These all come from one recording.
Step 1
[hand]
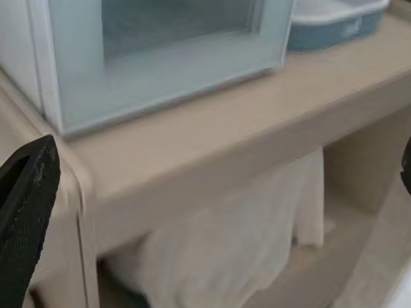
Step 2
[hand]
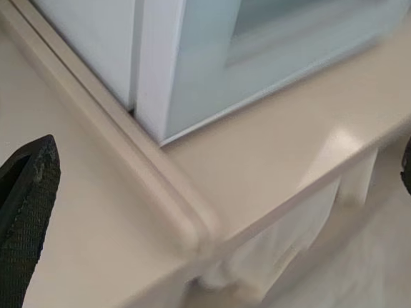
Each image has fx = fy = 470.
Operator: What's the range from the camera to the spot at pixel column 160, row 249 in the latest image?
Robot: It's 14.6 inches away.
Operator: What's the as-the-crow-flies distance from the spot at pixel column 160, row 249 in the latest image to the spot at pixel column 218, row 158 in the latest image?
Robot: roughly 4.5 inches
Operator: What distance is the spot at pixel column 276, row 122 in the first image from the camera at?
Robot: Maybe 25.2 inches.
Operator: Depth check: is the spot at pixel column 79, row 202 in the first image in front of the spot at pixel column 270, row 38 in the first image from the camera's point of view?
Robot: Yep
